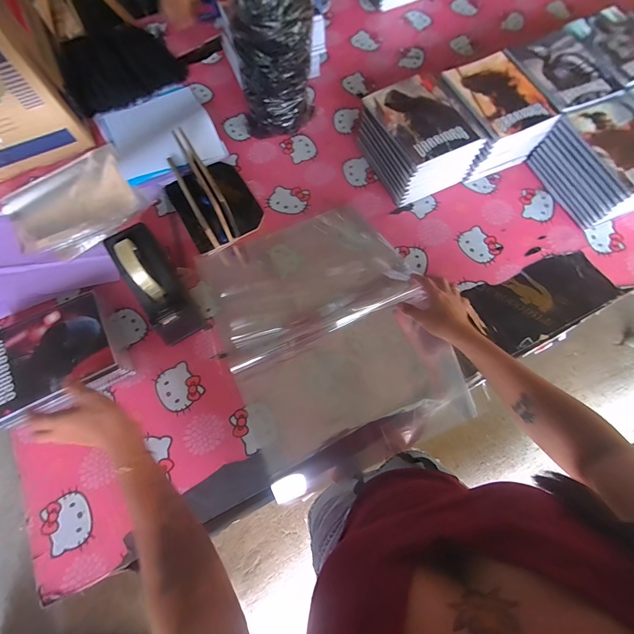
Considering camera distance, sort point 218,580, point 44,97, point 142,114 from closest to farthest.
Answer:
point 218,580, point 44,97, point 142,114

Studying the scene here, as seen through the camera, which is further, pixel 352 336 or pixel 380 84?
pixel 380 84

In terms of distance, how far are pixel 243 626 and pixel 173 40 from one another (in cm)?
124.4

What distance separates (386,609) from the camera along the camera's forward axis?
0.214m

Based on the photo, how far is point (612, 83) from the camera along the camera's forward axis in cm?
66.5

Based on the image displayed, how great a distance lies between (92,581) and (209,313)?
0.447 meters

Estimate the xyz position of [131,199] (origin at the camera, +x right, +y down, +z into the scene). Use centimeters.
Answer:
(-40.3, -25.5, 69.6)

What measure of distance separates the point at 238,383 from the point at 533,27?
1.265 meters

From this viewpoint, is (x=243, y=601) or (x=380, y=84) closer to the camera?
(x=380, y=84)

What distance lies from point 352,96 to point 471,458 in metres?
1.458

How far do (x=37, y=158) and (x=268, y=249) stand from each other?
0.613 meters

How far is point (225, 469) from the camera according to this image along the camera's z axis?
0.524 metres

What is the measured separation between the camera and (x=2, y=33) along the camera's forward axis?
54.1cm

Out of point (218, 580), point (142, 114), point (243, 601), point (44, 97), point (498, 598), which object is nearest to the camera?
point (498, 598)

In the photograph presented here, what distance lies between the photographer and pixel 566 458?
0.404m

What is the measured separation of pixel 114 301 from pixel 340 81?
763 mm

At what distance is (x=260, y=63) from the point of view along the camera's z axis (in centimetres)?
59.8

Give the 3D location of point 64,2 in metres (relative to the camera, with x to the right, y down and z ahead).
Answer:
(-1.303, -1.619, 1.648)

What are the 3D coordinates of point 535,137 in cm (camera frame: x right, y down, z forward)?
(47.3, -38.8, 69.2)

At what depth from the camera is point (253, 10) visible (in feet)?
1.664

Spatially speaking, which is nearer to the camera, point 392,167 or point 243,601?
point 392,167

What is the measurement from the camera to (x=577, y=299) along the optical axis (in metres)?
0.632

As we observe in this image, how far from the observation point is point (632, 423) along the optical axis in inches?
58.80
